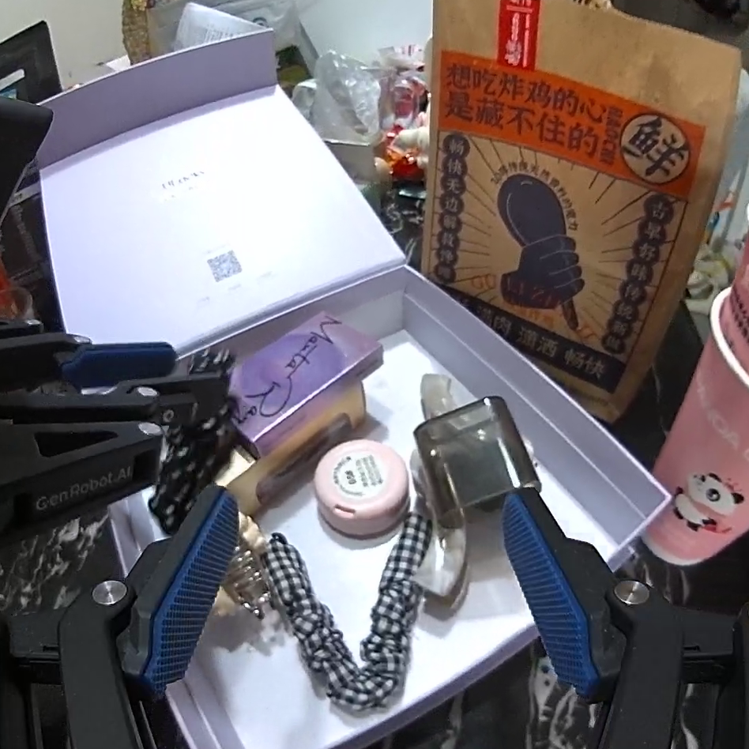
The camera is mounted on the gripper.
Compare the depth of the round pink compact and the box at column 193, row 203. Which is farther?
Answer:
The box.
Does the round pink compact stretch wider than 85 mm? True or false?
Answer:
False.
how far away is the checkered clip at column 361, row 688 from the camera in this shot
Roughly is fine.
Answer:
168 mm.
Can you measure the checkered clip at column 361, row 688 to the round pink compact at column 361, row 478? Roughly is fine.
Answer:
105 mm.
